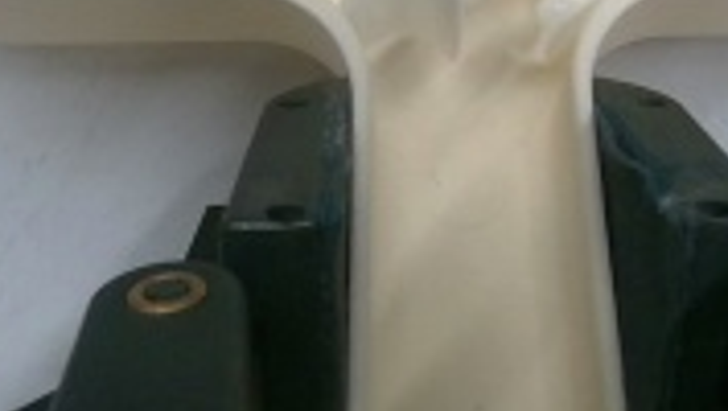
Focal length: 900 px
In this image, the depth of pixel <59, 145> is roughly 13 cm.
In this image, the depth of pixel <631, 187> is roughly 8 cm.
Seen from the camera, pixel <121, 166> lies at a depth of 13 cm.
Pixel <43, 318> sits 12 cm from the camera.
